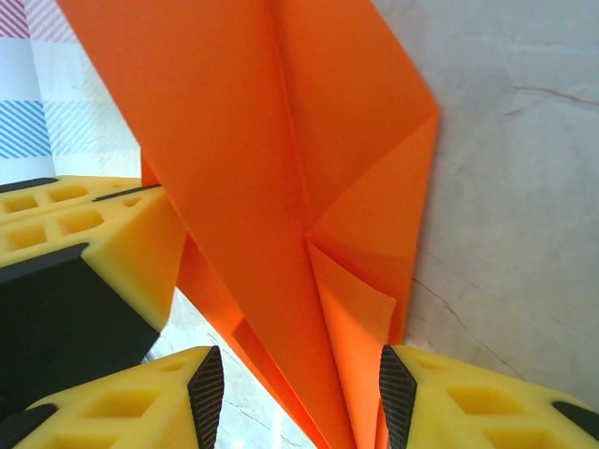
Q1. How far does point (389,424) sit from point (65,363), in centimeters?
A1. 7.9 cm

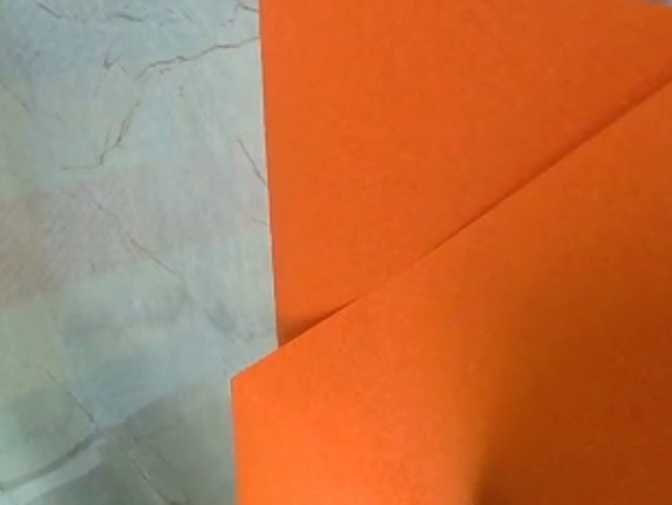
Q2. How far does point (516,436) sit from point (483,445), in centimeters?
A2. 0.5 cm

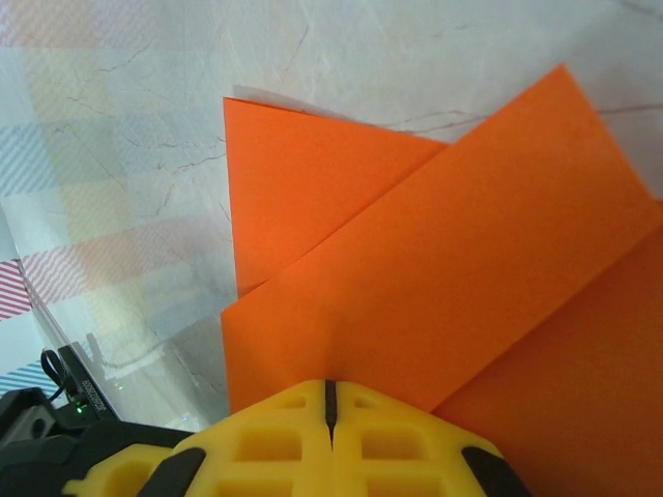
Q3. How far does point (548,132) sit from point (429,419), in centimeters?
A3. 5.0 cm

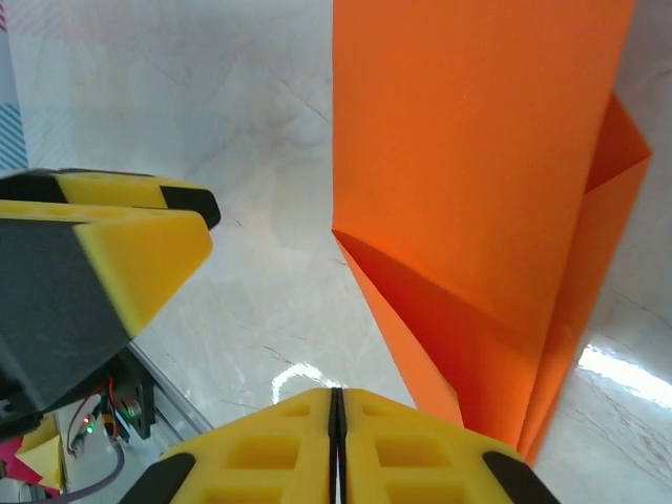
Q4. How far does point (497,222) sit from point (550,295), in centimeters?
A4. 2.4 cm

